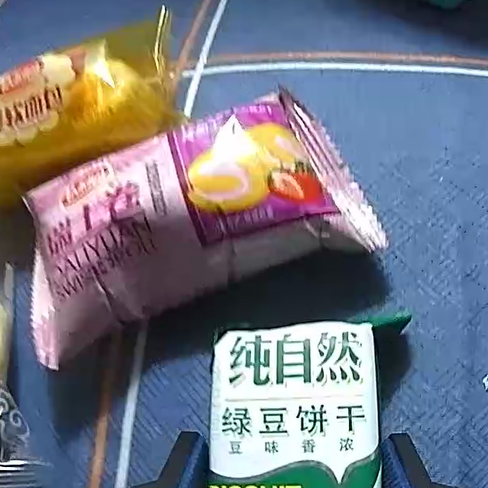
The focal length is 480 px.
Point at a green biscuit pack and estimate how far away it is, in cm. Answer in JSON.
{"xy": [292, 447], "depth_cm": 9.9}
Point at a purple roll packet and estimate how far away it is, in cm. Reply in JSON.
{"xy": [187, 214], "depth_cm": 12.1}
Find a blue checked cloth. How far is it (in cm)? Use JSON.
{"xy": [474, 144], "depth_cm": 15.4}
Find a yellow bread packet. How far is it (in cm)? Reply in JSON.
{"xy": [63, 112], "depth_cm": 13.5}
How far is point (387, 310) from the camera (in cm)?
13.9
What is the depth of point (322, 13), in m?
0.189
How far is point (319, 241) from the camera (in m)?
0.130
